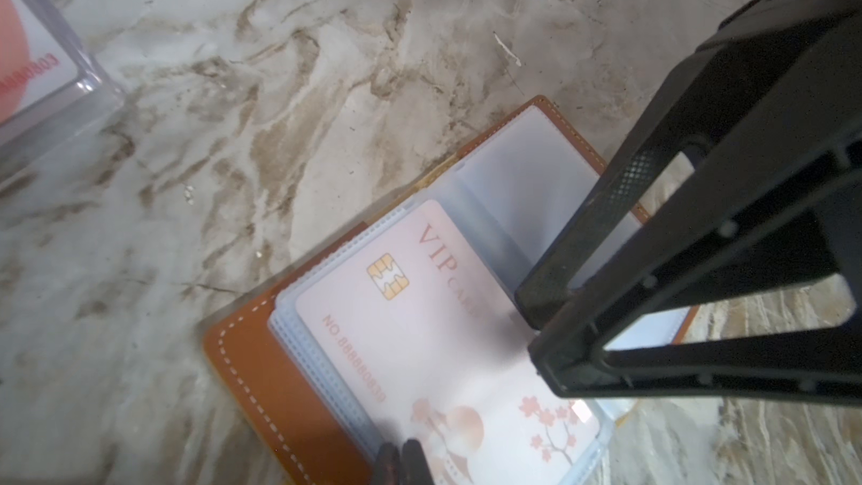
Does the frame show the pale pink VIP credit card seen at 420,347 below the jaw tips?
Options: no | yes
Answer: no
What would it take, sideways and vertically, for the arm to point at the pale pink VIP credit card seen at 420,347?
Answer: Right: 0.3 inches and up: 0.8 inches.
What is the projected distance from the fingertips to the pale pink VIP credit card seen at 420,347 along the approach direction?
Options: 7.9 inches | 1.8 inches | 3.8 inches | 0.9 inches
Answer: 0.9 inches
